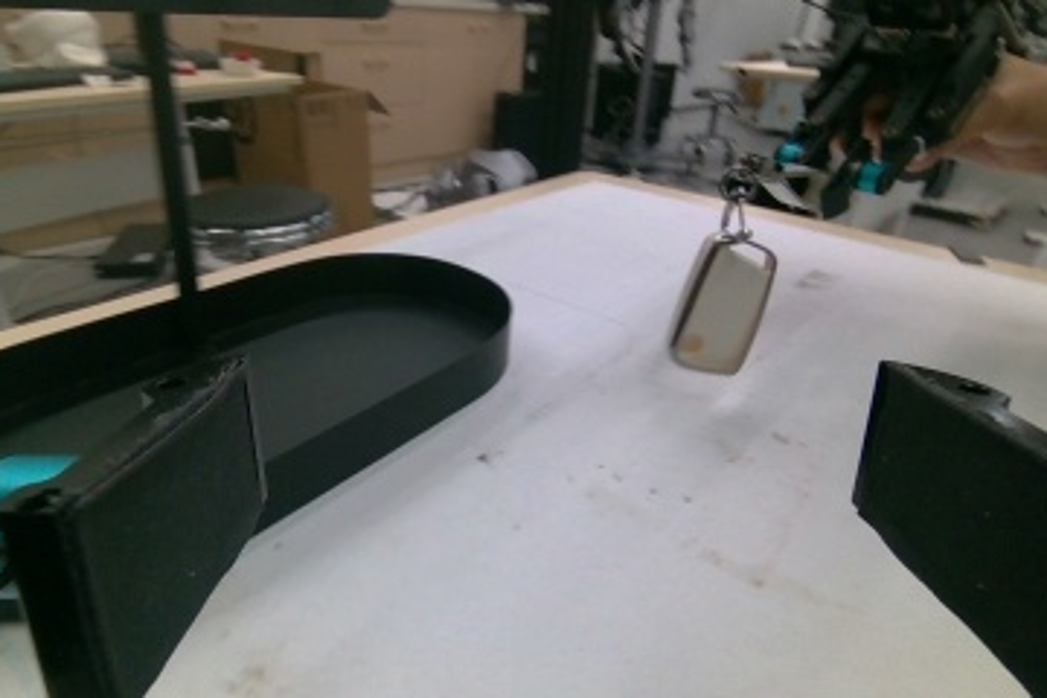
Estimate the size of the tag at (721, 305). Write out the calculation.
True span ≈ 7.1 cm
Endpoints: (701, 368), (744, 238)
Span in the image = √((744 - 701)² + (368 - 238)²) = 137 px
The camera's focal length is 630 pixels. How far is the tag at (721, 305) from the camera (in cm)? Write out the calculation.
Depth = focal length × true span / span in the image = 630 × 7.1 / 137 = 32.6 cm
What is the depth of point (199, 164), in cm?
229.2
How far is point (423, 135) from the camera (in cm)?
289.7
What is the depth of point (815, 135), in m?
0.360
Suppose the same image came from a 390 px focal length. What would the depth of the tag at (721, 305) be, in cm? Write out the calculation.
Depth = focal length × true span / span in the image = 390 × 7.1 / 137 = 20.2 cm
